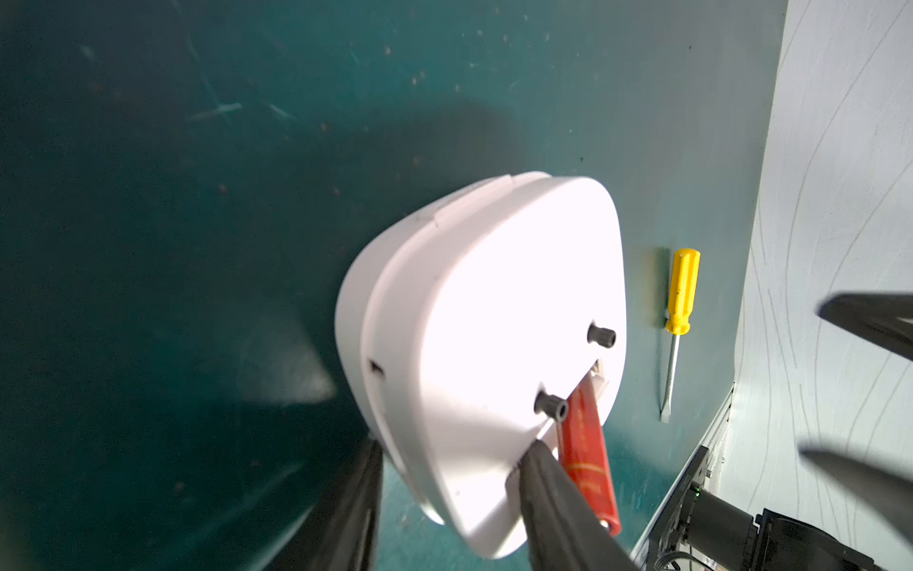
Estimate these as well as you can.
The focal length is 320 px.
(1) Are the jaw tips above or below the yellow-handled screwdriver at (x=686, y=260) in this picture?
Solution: below
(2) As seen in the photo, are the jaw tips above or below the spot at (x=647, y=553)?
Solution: above
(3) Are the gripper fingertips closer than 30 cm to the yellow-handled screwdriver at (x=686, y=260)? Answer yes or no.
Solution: yes
